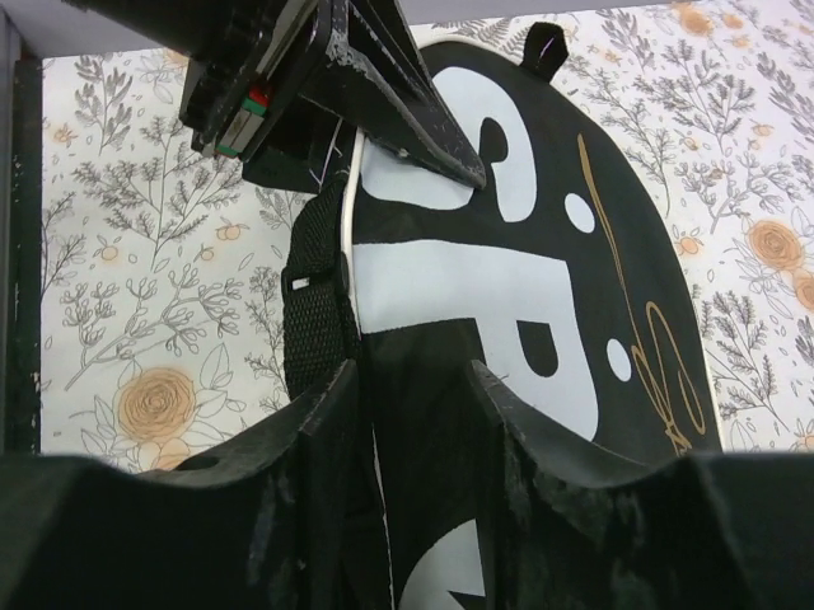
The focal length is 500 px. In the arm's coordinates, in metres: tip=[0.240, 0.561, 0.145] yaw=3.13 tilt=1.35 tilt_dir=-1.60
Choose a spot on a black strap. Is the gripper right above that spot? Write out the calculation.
Black strap: pixel (321, 336)
Spot straight below the gripper: (405, 376)
Offset right in the image ~ -0.026 m
Offset up in the image ~ 0.010 m
Image right, in the arm's axes = (cos(yaw), sin(yaw)) = (cos(3.13), sin(3.13)) = (-1.000, 0.012)
Image up, in the arm's axes = (-sin(yaw), cos(yaw)) = (-0.012, -1.000)
Move = offset right * image right + offset up * image up = -0.026 * (-1.000, 0.012) + 0.010 * (-0.012, -1.000) = (0.026, -0.010) m
Target = tip + move = (0.240, 0.561) + (0.026, -0.010) = (0.266, 0.551) m
Distance to move = sqrt(0.026**2 + (-0.010)**2) = 0.028 m
Lined up (within 0.02 m)? 0.028 >= 0.02, so no
